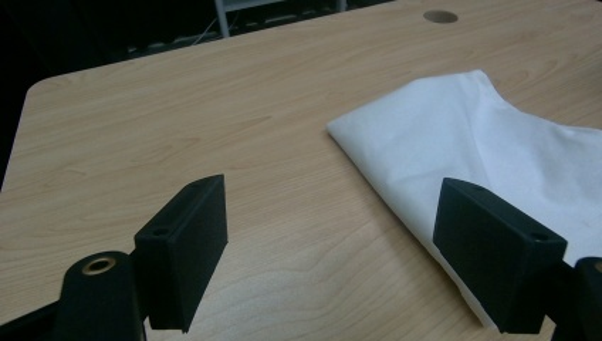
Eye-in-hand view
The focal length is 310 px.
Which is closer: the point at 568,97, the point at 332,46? the point at 568,97
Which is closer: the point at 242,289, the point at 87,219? the point at 242,289
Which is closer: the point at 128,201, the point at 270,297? the point at 270,297
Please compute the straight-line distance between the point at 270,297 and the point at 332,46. 33.0 cm
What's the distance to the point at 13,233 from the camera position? 22.6 cm
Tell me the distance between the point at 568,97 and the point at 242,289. 36.6 cm
